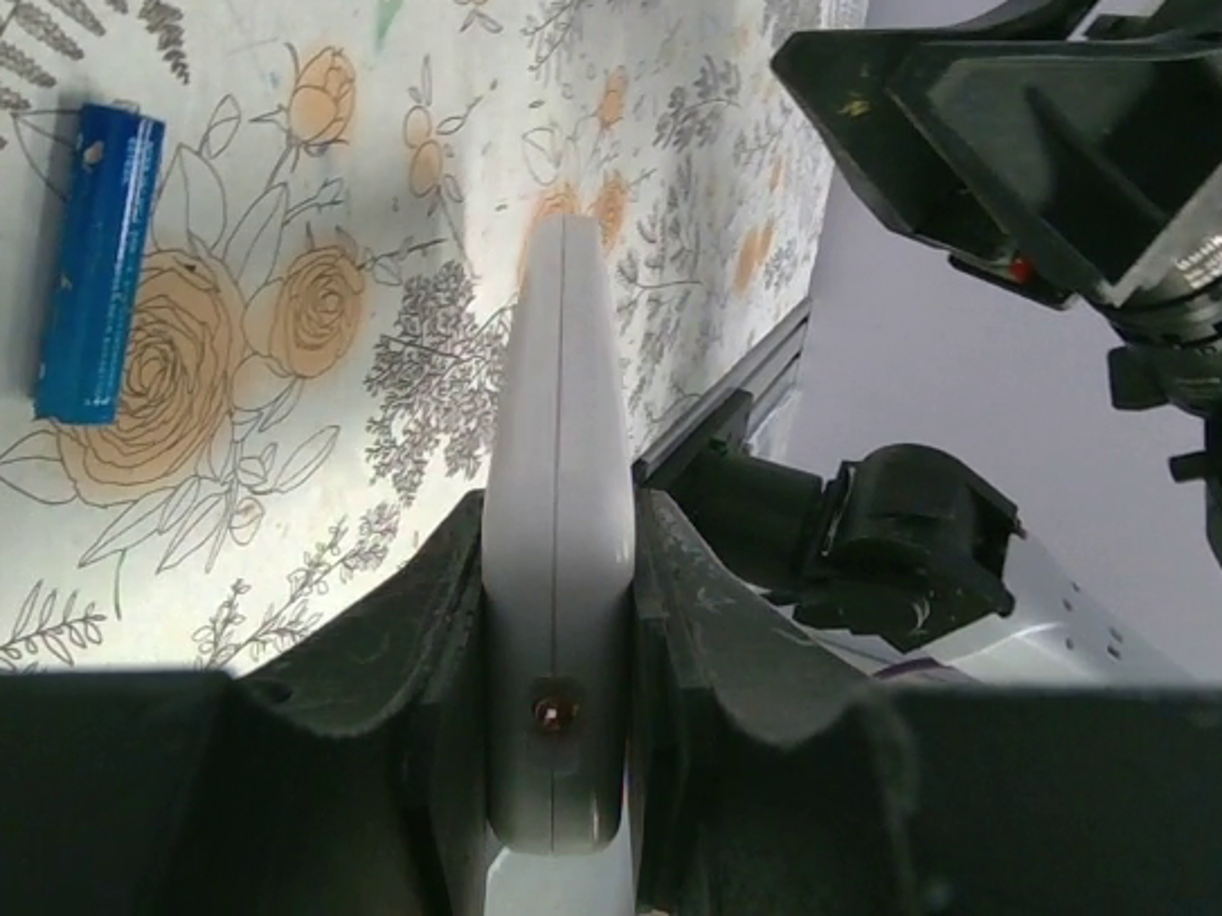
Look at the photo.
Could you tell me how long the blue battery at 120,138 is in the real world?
4.2 cm
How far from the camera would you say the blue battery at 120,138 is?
12.5 cm
